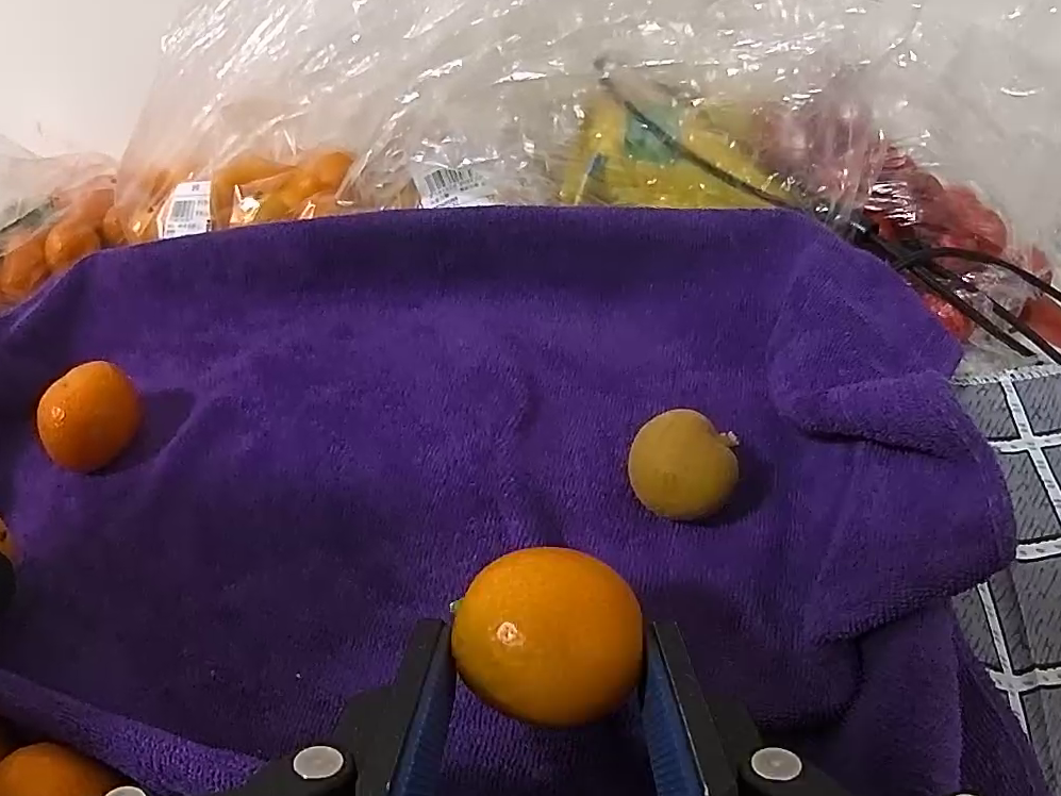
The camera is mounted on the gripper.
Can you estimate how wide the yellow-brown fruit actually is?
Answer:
28 mm
